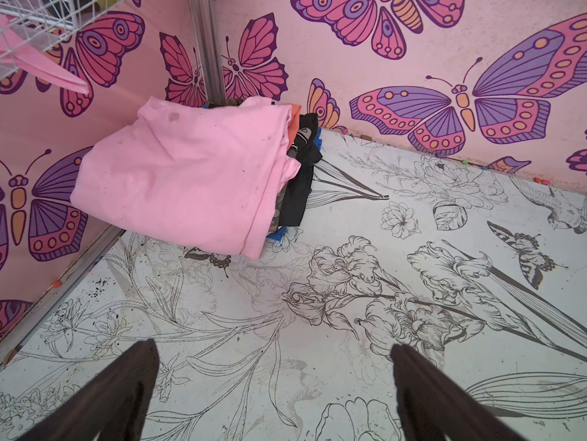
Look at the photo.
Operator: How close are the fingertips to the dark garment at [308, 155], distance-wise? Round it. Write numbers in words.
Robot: Thirty-two centimetres.
